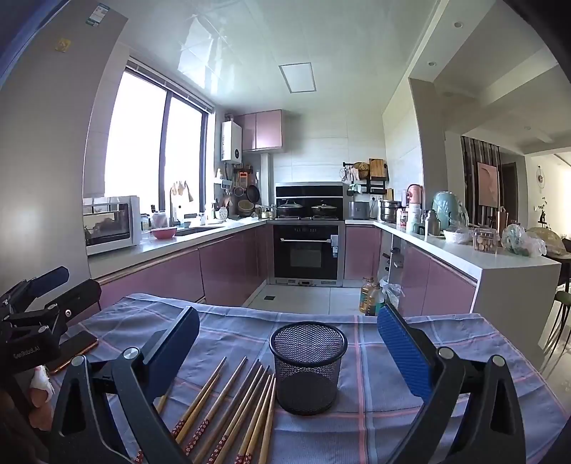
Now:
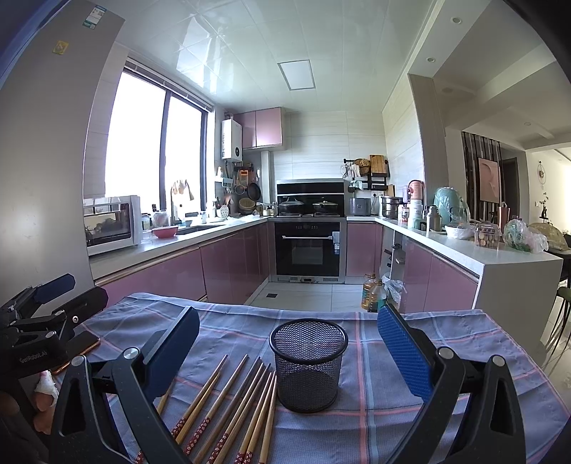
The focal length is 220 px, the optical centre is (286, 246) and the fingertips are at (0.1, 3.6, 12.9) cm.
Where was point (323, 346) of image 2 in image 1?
[322, 349]
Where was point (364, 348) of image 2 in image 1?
[363, 352]
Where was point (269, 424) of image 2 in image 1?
[269, 426]
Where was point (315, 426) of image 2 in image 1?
[314, 429]
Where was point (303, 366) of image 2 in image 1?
[302, 369]
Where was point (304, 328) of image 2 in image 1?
[304, 332]
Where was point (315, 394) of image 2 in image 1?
[314, 396]
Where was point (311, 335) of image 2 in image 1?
[310, 338]
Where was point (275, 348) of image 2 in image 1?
[274, 351]
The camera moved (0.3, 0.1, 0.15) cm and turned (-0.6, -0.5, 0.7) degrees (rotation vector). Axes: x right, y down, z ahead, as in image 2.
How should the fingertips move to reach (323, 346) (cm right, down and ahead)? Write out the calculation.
Same point in image 1: (322, 349)
Lens distortion: small
Without the rotation = (322, 349) rotated by (0.6, 0.5, -0.7) degrees = (325, 346)
Disparity in x = 325 - 323 = 2 px, too small to triangulate
Estimated depth ≈ 24.7 cm
Right of the camera ≈ 4.4 cm
Down from the camera ≈ 12.1 cm
From the fingertips = (right, down, depth) - fingertips = (4.4, 12.1, 24.7) - (0.1, 3.6, 12.9) = (4.3, 8.5, 11.8) cm
Between the fingers? no
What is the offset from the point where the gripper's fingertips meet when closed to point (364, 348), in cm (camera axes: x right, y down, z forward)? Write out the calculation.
Same point in image 1: (363, 352)
Lens distortion: too large to triangulate
Estimated depth ≈ 32.2 cm
Right of the camera ≈ 13.0 cm
Down from the camera ≈ 17.1 cm
From the fingertips = (right, down, depth) - fingertips = (13.0, 17.1, 32.2) - (0.1, 3.6, 12.9) = (12.9, 13.5, 19.3) cm
Between the fingers? no
